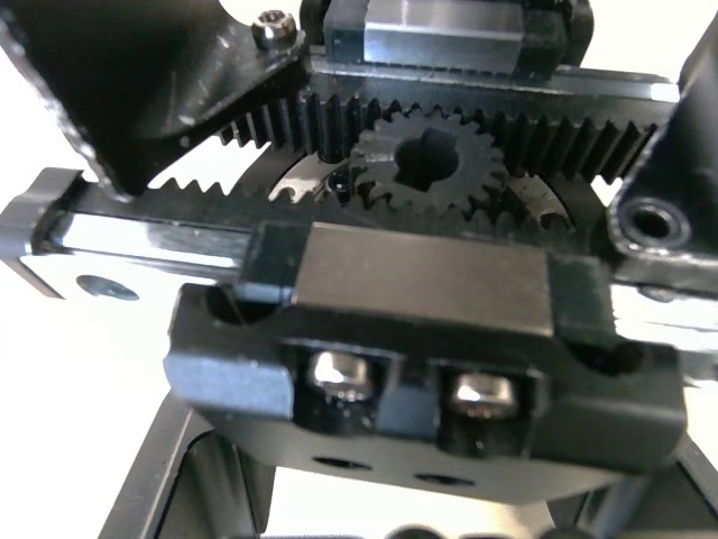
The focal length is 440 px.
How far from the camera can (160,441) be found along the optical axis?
0.065m

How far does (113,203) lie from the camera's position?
2.51 inches

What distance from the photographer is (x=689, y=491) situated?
65mm

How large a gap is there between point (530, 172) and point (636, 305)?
30 mm

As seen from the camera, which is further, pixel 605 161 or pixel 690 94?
pixel 605 161

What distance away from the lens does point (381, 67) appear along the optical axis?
0.244ft

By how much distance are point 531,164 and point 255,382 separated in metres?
0.060

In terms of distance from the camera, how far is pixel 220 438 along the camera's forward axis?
68 millimetres

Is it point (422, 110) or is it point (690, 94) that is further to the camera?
point (422, 110)

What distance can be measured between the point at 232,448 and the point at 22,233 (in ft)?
0.147

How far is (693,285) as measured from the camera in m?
0.061

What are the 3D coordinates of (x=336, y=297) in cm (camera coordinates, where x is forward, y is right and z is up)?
(5.4, -0.2, -0.4)

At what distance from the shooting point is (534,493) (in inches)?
2.68

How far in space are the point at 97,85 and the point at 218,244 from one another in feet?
0.094

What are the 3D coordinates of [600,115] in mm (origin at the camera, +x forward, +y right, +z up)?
(71, 40, 25)

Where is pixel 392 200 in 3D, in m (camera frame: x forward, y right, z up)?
(0.066, 0.005, 0.010)

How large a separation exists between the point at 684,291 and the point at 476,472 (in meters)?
0.040

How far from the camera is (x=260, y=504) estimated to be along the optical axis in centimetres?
8.3

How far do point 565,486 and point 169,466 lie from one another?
0.189 feet

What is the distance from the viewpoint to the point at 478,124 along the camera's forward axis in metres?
0.070
